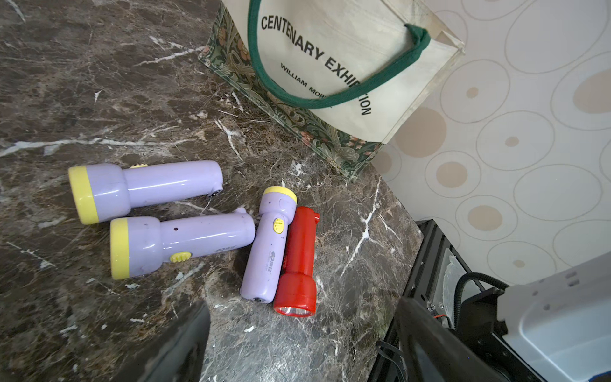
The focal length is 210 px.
(1) Scanning the photo from top to bottom, do you reach the lilac flashlight at column 278, row 201 after the red flashlight at column 296, row 295?
Solution: No
(2) If the photo is rotated 90 degrees clockwise, which ends up farther right: the lilac flashlight at column 278, row 201 or the red flashlight at column 296, row 295?
Solution: The lilac flashlight
